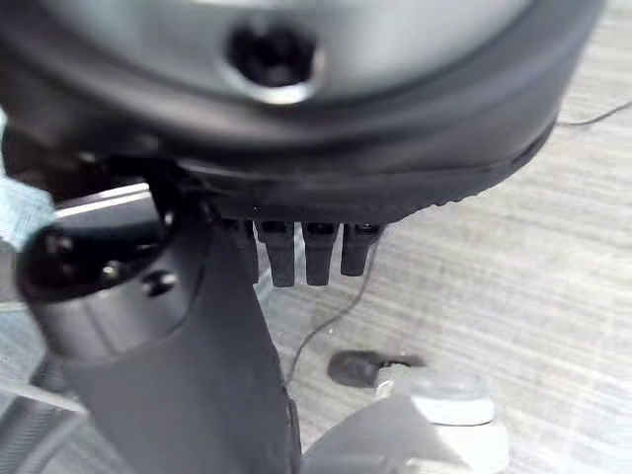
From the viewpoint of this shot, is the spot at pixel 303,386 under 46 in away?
yep

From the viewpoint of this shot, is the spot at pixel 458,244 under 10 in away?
nope

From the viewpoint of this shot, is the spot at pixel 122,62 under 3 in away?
yep

